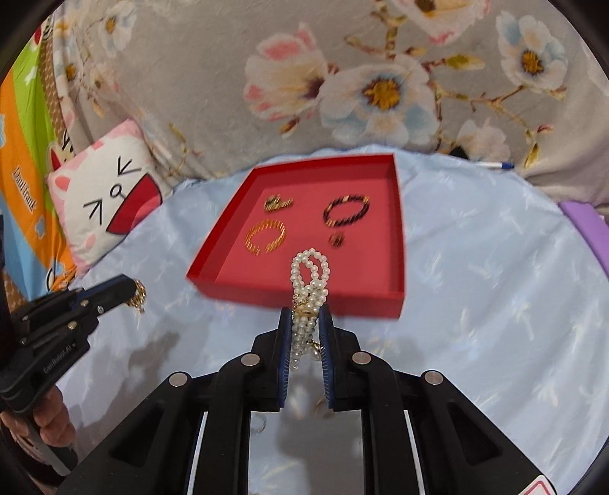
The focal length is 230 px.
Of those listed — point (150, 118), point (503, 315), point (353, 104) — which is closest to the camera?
point (503, 315)

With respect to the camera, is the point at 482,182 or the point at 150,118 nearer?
the point at 482,182

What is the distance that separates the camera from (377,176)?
0.35 metres

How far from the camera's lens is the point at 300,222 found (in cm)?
34.1

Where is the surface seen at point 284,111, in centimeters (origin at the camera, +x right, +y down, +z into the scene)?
(-4.4, -28.5, 40.3)

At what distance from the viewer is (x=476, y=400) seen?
0.14m

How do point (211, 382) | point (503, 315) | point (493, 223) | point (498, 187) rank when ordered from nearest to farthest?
point (211, 382) < point (503, 315) < point (493, 223) < point (498, 187)

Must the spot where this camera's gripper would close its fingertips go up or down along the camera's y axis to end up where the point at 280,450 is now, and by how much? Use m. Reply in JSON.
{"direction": "down", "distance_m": 0.127}

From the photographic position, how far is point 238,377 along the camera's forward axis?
0.07 metres

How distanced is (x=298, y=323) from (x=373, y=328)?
0.12 meters

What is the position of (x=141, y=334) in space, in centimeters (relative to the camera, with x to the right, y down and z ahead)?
(-23.6, 11.2, 26.3)

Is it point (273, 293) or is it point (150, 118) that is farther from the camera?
point (150, 118)

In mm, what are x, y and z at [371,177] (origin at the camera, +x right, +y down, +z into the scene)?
(106, -128, 359)

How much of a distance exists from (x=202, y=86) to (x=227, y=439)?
0.55 metres

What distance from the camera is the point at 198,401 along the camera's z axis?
0.06 m

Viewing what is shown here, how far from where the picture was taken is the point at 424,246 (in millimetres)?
269

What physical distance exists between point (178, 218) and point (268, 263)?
0.28 metres

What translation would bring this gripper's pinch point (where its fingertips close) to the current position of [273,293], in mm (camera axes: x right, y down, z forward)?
(-33, 0, 97)

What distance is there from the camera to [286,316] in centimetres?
10.8

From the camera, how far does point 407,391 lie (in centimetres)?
6.2

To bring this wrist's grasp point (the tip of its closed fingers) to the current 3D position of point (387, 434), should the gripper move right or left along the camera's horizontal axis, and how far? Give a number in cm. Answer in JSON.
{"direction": "right", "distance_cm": 1.9}

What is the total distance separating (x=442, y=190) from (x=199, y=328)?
15.43 inches

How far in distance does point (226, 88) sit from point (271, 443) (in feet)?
1.82

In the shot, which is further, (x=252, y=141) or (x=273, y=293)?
(x=252, y=141)

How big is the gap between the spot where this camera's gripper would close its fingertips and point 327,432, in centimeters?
11.4

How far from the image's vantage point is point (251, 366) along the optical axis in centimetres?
7.0

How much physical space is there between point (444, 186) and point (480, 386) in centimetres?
28.6
